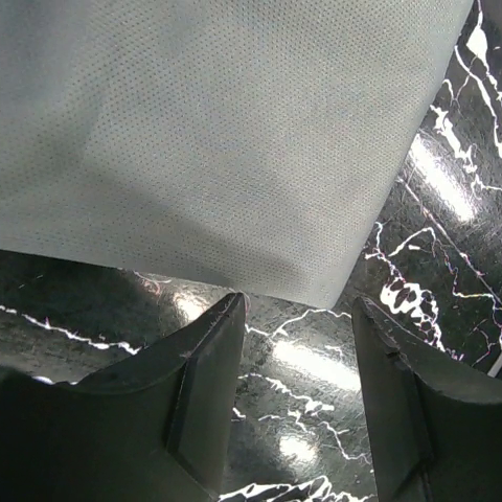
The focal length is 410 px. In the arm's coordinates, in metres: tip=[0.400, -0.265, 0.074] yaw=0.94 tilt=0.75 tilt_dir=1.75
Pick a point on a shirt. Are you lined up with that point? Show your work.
Shirt: at (199, 136)
Spot straight below the gripper: (275, 290)
Error right in the image ≈ -0.028 m
Error up in the image ≈ 0.060 m
Image right, in the arm's axes = (cos(yaw), sin(yaw)) = (cos(0.94), sin(0.94)) = (0.590, 0.808)
Image up, in the arm's axes = (-sin(yaw), cos(yaw)) = (-0.808, 0.590)
Move = error right * image right + error up * image up = -0.028 * (0.590, 0.808) + 0.060 * (-0.808, 0.590) = (-0.065, 0.013) m
New position = tip + move = (0.400, -0.265) + (-0.065, 0.013) = (0.335, -0.252) m
Distance to move = sqrt((-0.065)^2 + 0.013^2) = 0.066 m
Lined up (within 0.02 m)? 0.066 >= 0.02, so no
